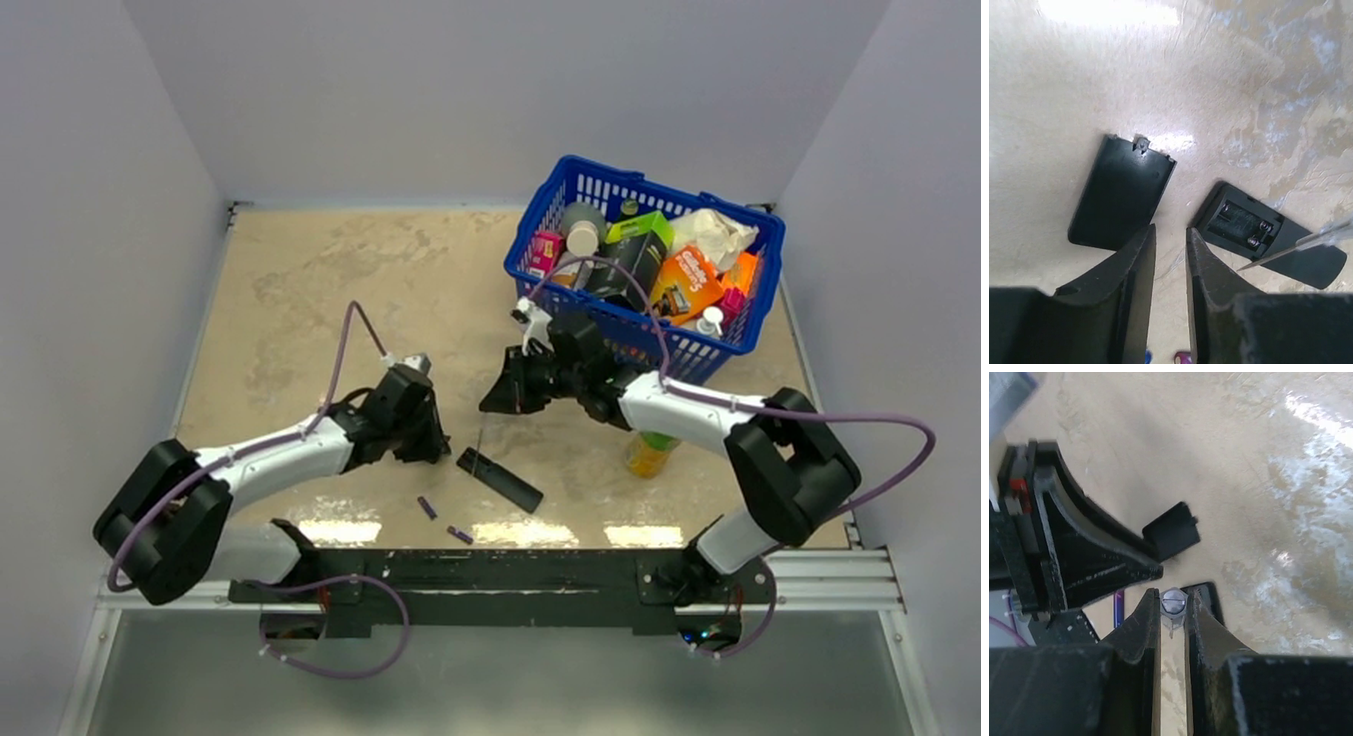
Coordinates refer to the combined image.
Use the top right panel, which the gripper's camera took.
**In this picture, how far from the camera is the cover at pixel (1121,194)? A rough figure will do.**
About 0.15 meters

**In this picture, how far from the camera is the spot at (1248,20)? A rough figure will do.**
About 0.15 meters

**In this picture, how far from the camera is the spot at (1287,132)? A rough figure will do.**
About 0.18 meters

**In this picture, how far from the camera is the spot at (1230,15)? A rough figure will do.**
About 0.14 meters

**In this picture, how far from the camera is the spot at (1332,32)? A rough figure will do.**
About 0.17 meters

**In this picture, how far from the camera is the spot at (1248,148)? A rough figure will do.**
About 0.17 meters

